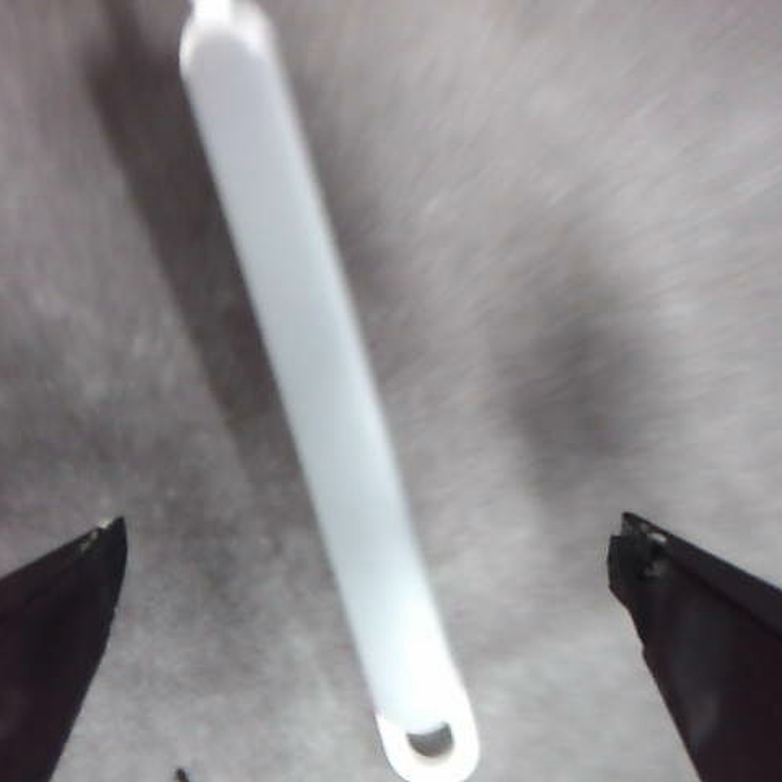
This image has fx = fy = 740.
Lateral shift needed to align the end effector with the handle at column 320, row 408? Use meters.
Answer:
left: 0.012 meters
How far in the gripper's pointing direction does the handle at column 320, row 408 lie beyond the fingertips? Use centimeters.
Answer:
3.8 centimeters
